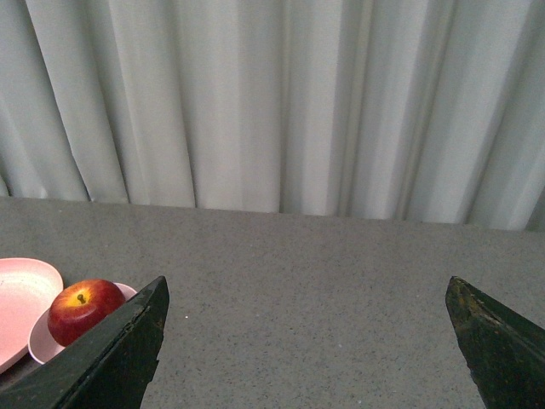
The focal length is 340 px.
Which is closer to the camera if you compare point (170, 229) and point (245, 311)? point (245, 311)
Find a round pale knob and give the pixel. This photo doesn't show any round pale knob.
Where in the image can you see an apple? (84, 308)
